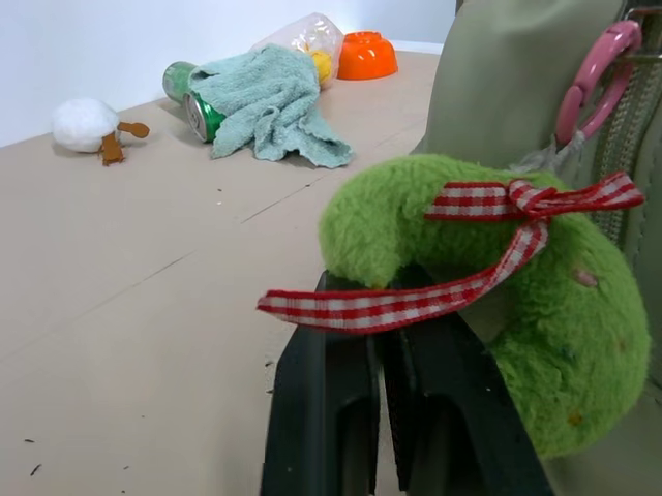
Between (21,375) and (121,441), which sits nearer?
(121,441)

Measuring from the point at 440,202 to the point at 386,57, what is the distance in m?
0.593

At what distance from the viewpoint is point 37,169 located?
0.415m

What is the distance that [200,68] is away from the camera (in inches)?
16.38

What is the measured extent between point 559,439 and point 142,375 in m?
0.177

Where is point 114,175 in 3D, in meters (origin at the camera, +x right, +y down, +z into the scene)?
(-0.205, -0.069, 0.384)

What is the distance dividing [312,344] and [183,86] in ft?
1.652

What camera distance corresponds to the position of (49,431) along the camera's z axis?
171 millimetres

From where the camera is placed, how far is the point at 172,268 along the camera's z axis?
0.255 m

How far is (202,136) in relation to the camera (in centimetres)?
41.4

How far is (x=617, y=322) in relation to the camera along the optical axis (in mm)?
67

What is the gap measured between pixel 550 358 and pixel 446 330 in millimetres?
20

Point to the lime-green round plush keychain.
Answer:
(486, 300)

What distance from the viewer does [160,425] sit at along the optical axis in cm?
16.8

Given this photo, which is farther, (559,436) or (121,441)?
(121,441)

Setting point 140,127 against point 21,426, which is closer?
point 21,426

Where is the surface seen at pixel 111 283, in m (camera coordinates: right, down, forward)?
(-0.135, 0.022, 0.249)

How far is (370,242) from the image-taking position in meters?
0.073
